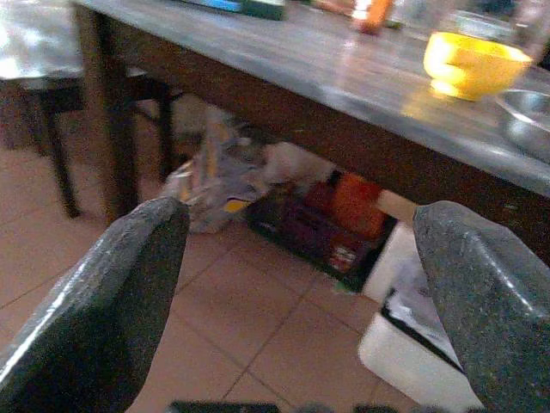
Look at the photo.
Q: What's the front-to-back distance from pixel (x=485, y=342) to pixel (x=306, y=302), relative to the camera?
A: Around 37.4 in deeper.
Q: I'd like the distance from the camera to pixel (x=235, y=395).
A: Estimated at 31.6 in.
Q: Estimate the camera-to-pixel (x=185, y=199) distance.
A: Close to 43.1 in.
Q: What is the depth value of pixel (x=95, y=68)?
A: Around 23.4 in.
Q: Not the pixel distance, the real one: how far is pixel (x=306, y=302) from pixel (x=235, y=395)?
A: Around 12.7 in, point to point.
